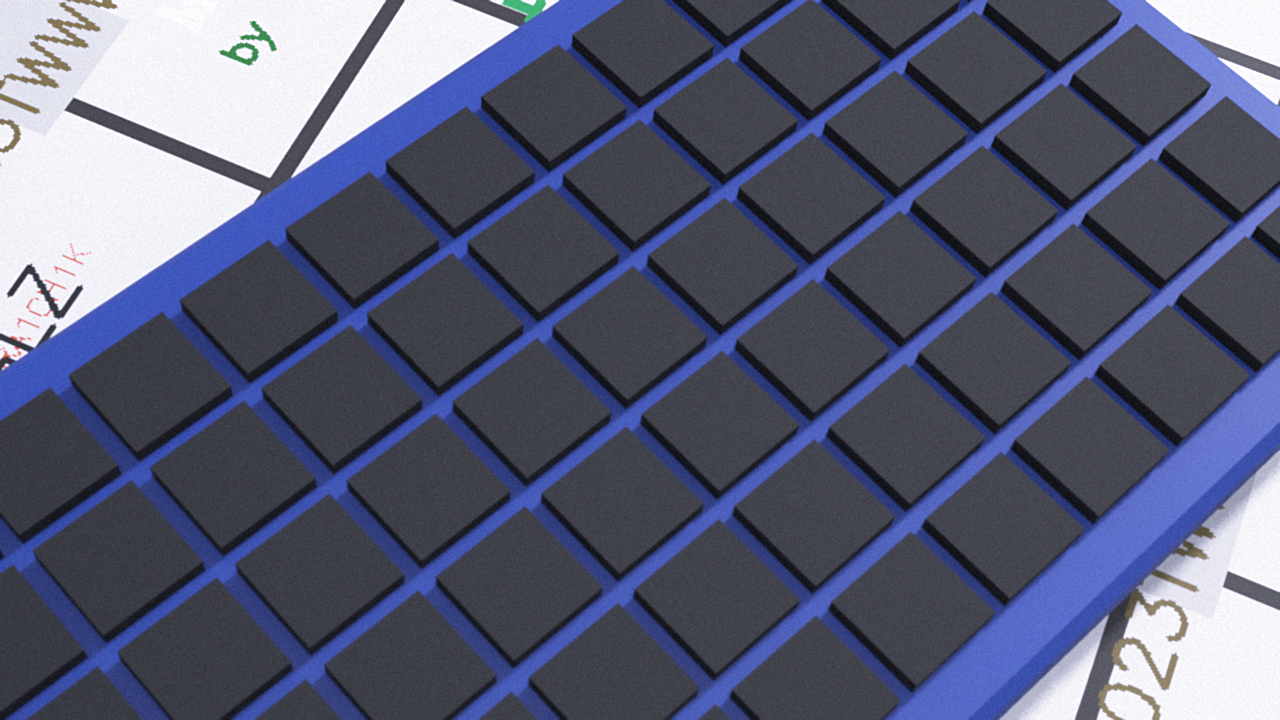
pixel (287, 101) depth from viewpoint: 0.323 m.
pixel (35, 11) depth (from camera): 0.328 m.
pixel (1068, 618) / pixel (810, 590) distance: 0.036 m.
pixel (200, 503) depth value: 0.268 m.
pixel (817, 372) depth value: 0.286 m.
measured distance pixel (1115, 612) to pixel (817, 372): 0.057 m.
distance camera to pixel (810, 590): 0.272 m.
